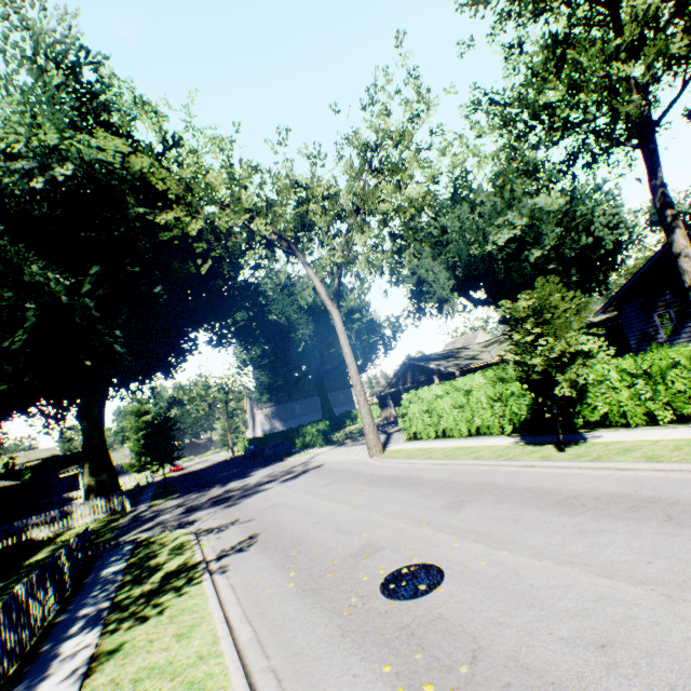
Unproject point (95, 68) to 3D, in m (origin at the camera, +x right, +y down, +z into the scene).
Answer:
(-15.05, -16.67, 20.80)

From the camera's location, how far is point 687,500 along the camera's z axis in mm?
6031

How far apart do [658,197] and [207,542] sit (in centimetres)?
2184

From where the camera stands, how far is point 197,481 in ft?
113

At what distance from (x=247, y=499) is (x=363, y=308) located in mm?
41561

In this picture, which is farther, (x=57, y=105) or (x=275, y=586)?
(x=57, y=105)

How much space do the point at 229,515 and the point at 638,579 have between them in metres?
14.2

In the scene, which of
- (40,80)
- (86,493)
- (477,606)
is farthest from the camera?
(86,493)

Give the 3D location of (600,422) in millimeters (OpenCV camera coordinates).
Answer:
(8967, 2711, 12133)

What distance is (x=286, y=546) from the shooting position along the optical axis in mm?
9180

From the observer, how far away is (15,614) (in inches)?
275

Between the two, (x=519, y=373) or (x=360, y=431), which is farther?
(x=360, y=431)

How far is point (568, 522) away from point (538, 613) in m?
2.67

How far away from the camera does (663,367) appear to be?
10.3m

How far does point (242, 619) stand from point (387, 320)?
53.5 metres

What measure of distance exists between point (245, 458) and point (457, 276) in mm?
34391

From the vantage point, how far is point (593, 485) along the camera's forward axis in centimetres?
773

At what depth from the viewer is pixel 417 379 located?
31.2 metres

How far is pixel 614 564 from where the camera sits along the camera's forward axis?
16.0 ft

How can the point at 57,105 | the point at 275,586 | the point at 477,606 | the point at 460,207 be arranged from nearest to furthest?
1. the point at 477,606
2. the point at 275,586
3. the point at 57,105
4. the point at 460,207

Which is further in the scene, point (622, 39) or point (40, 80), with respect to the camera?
point (40, 80)

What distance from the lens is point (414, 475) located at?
42.5 feet

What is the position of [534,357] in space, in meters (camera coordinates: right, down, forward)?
(5.42, 0.35, 9.88)
